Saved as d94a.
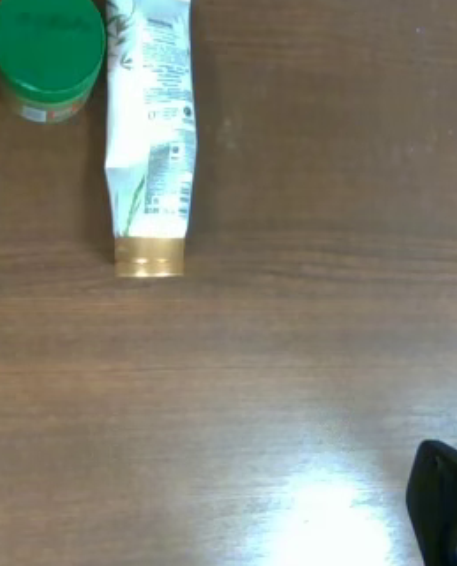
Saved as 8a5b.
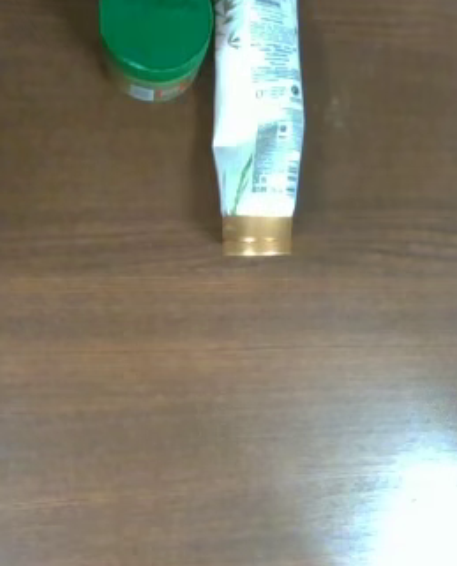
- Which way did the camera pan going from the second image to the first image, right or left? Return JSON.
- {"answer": "right"}
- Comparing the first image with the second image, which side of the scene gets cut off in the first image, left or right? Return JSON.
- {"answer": "left"}
